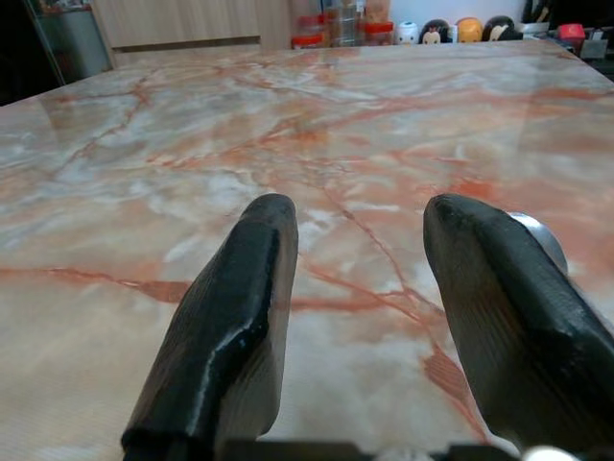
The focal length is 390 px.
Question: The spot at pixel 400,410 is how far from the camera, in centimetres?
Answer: Approximately 14.2 cm.

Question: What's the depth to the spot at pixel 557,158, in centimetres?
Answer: Approximately 30.3 cm.

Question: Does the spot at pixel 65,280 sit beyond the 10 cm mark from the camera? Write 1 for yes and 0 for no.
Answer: 1

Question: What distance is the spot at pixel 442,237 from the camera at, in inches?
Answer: Approximately 3.5 in.

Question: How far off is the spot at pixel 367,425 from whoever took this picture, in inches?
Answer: Approximately 5.4 in.

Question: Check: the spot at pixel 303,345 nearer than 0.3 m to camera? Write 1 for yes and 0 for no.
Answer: 1

